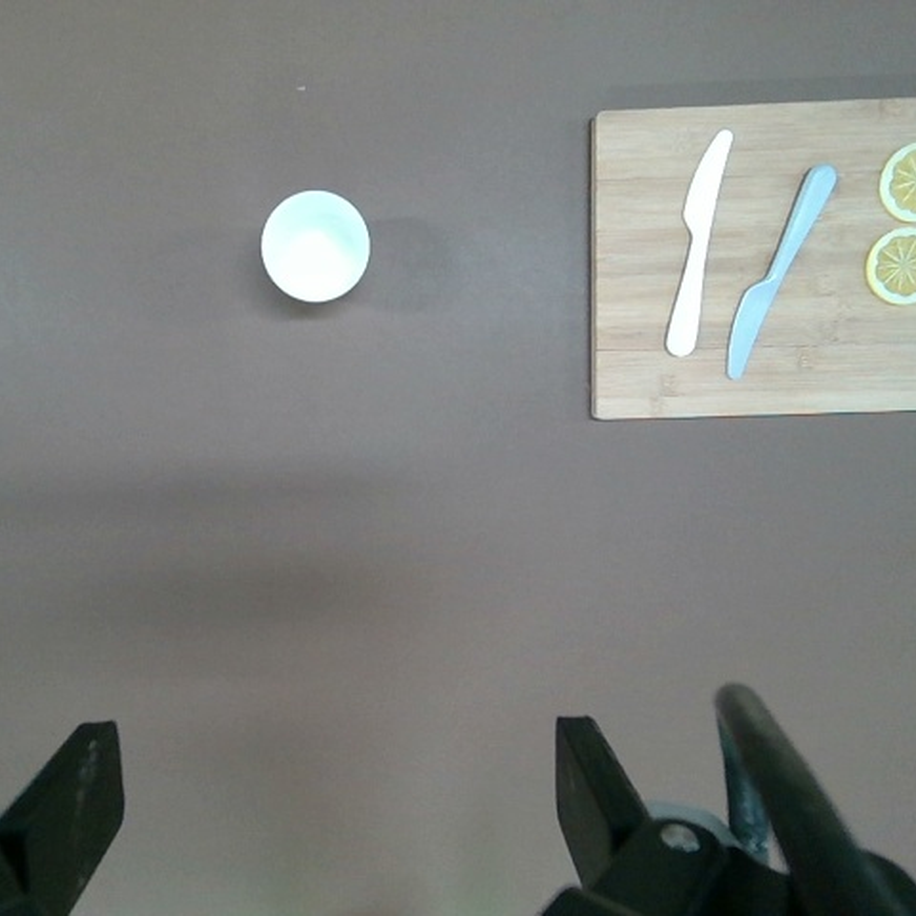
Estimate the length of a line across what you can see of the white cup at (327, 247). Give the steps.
Physical size ≈ 7.8 cm
Edges: (262, 247), (369, 247)
Size in the image = 369 - 262 = 107 px
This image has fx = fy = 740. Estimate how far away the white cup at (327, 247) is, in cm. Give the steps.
Depth = focal length × physical size / size in the image = 740 × 7.8 / 107 = 53.9 cm
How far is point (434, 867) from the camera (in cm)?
66.7
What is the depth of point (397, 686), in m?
0.645
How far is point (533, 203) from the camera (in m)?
0.588
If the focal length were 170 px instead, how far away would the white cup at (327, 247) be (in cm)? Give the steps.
Depth = focal length × physical size / size in the image = 170 × 7.8 / 107 = 12.4 cm
